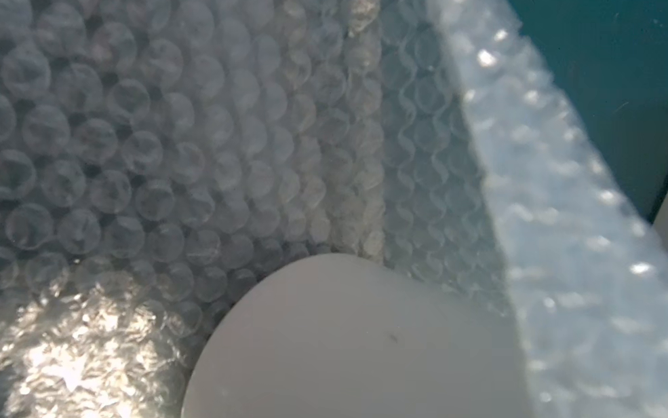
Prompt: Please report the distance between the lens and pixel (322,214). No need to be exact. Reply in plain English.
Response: The distance between the lens and pixel (322,214) is 0.13 metres.

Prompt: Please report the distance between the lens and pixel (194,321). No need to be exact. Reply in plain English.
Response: The distance between the lens and pixel (194,321) is 0.11 metres.

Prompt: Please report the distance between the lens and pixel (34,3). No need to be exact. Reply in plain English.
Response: The distance between the lens and pixel (34,3) is 0.07 metres.

